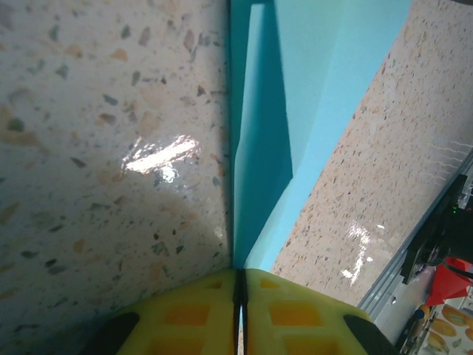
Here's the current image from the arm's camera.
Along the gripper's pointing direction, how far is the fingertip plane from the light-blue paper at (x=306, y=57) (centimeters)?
approx. 1.7 cm
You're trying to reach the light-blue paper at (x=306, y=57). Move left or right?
right
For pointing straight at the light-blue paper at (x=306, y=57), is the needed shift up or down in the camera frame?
up
